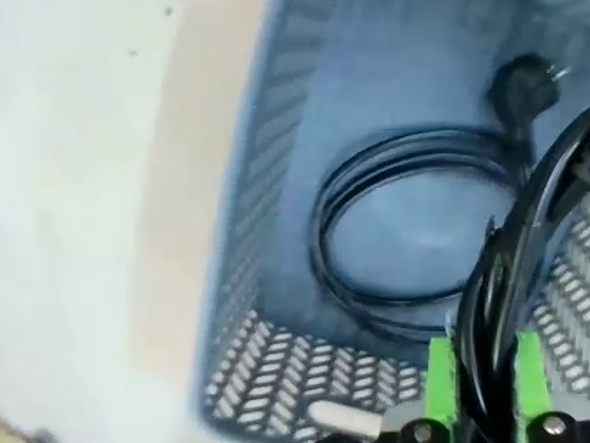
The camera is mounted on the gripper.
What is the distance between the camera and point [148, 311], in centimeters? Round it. 42 cm
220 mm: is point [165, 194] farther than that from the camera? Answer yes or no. Yes
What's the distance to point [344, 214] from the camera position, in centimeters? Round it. 35 cm
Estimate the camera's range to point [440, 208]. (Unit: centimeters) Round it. 34 cm
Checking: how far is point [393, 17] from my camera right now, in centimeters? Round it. 30 cm
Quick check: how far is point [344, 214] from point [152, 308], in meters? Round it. 0.18 m
